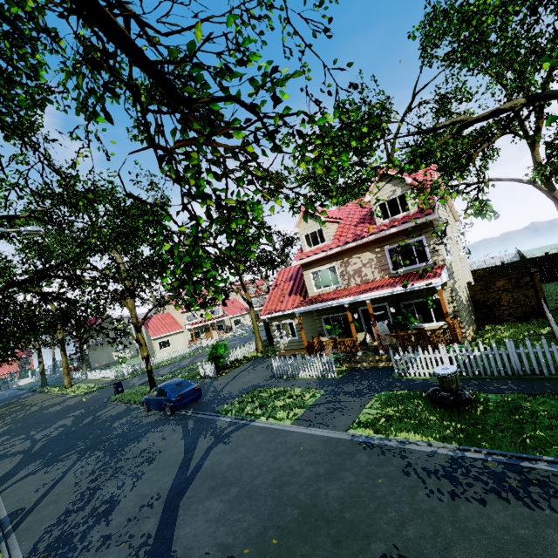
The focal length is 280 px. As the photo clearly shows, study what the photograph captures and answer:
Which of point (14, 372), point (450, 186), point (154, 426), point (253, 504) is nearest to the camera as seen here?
point (253, 504)

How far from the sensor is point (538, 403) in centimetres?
742

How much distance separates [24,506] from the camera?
9.03 meters

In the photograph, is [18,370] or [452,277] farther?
[18,370]

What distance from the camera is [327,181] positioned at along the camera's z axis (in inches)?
982

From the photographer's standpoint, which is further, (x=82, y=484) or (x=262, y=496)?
(x=82, y=484)

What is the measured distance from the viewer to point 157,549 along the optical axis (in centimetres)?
588

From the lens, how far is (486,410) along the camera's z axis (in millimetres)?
7746

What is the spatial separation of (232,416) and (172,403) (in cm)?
391

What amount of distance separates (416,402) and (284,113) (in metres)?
9.46

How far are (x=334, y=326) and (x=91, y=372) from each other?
38.5m

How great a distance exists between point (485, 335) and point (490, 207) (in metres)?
11.5

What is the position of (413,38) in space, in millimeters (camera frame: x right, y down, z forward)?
(4183, -7459, 8664)

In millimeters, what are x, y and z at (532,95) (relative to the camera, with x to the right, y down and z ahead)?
(5521, -4001, 6082)

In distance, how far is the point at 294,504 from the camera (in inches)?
243

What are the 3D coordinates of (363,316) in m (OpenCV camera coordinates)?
(4.87, 2.15, 16.16)

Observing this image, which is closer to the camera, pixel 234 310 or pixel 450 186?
pixel 450 186

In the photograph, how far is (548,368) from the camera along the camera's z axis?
8.63 metres

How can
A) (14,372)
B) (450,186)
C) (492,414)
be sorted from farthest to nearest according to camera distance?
1. (14,372)
2. (450,186)
3. (492,414)

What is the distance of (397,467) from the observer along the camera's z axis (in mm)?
6508

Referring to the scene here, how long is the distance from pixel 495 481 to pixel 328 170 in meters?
6.71

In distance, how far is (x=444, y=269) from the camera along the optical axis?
12625 mm

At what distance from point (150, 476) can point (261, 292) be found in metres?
51.0
